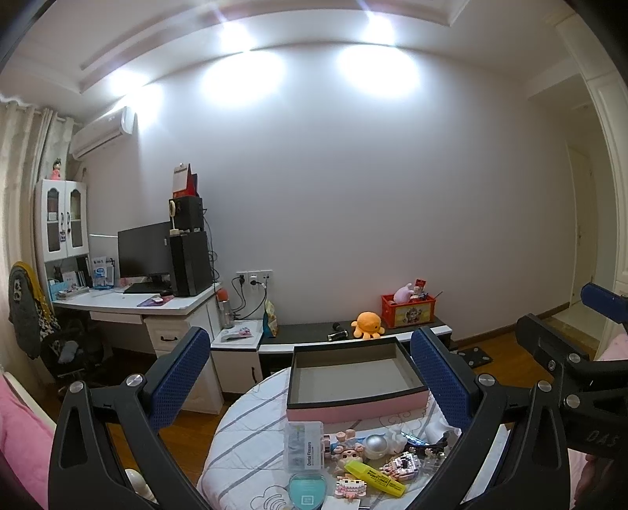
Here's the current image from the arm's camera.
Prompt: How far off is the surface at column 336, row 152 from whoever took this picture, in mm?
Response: 1488

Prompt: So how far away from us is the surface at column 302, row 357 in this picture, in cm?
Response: 60.2

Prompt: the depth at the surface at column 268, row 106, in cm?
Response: 144.7

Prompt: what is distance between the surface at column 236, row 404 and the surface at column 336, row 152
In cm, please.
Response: 150.2

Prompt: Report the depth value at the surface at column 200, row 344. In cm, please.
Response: 9.9

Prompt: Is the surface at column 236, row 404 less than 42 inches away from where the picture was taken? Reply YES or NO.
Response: YES

